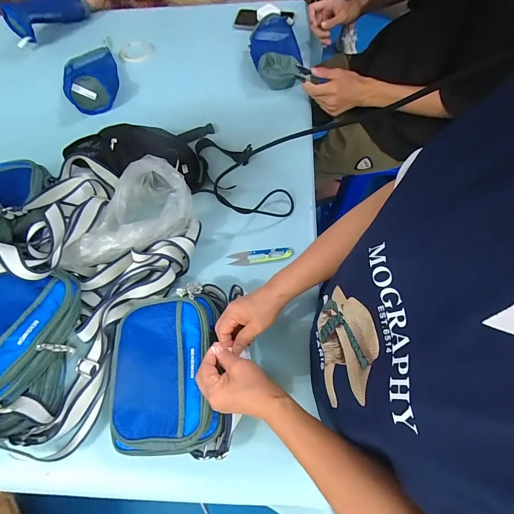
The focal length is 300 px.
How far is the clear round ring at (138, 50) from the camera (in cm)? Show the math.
Endpoints: (118, 53), (153, 50)
Actual size ≈ 9.9 cm
Size in pixels = √((153 − 118)² + (53 − 50)²) = 35 px
Distance from the camera = focal length × actual size / size in pixels = 300 × 9.9 / 35 = 84.9 cm
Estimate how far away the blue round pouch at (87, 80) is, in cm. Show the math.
Endpoints: (94, 49), (94, 115)
Actual size ≈ 16.9 cm
Size in pixels = 115 − 49 = 66 px
Distance from the camera = focal length × actual size / size in pixels = 300 × 16.9 / 66 = 76.8 cm
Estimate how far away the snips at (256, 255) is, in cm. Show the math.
Endpoints: (228, 258), (294, 251)
Actual size ≈ 12.5 cm
Size in pixels = √((294 − 228)² + (258 − 251)²) = 66 px
Distance from the camera = focal length × actual size / size in pixels = 300 × 12.5 / 66 = 56.8 cm
